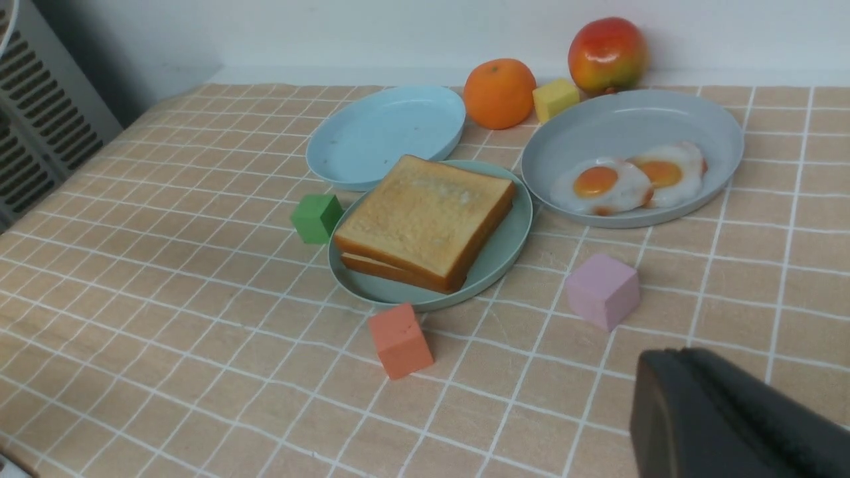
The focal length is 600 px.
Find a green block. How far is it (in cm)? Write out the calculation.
Location: (317, 213)
Edges: (303, 241), (327, 194)
Size in the image = √((327 − 303)² + (241 − 194)²) = 53 px
Real size ≈ 5.2 cm
Depth = focal length × real size ÷ size in the image = 600 × 5.2 ÷ 53 = 58.9 cm
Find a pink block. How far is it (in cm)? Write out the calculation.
Location: (603, 287)
Edges: (570, 274), (635, 307)
Size in the image = √((635 − 570)² + (307 − 274)²) = 73 px
Real size ≈ 5.1 cm
Depth = focal length × real size ÷ size in the image = 600 × 5.1 ÷ 73 = 41.9 cm
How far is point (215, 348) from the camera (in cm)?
51.7
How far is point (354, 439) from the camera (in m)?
0.413
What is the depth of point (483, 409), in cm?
40.2
